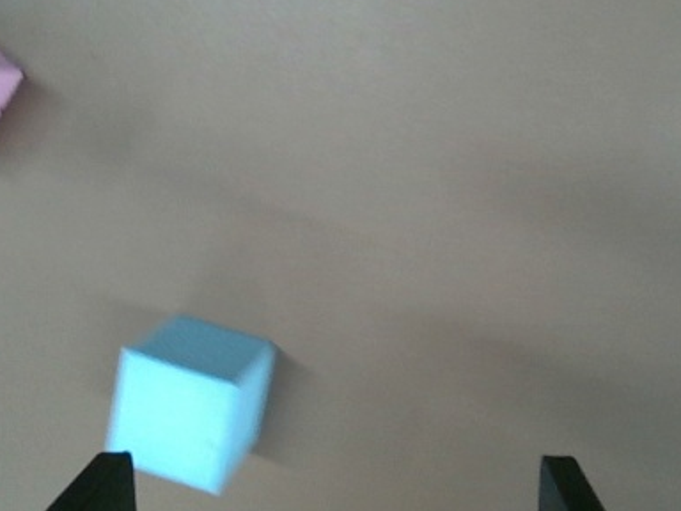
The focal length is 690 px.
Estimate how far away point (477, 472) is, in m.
0.383
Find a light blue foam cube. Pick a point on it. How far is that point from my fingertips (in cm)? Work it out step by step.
Where the fingertips would meet: pixel (336, 494), depth ≈ 16.4 cm
Light blue foam cube: pixel (190, 391), depth ≈ 33.2 cm
Forward = object depth - fingertip depth = 33.2 - 16.4 = 16.8 cm
Right of the fingertips ≈ -8.1 cm
Down from the fingertips ≈ 1.3 cm
Distance = √(forward² + right² + down²) = √(16.8² + (-8.1)² + 1.3²) = 18.7 cm
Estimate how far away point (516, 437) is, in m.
0.375
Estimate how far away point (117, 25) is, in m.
0.362
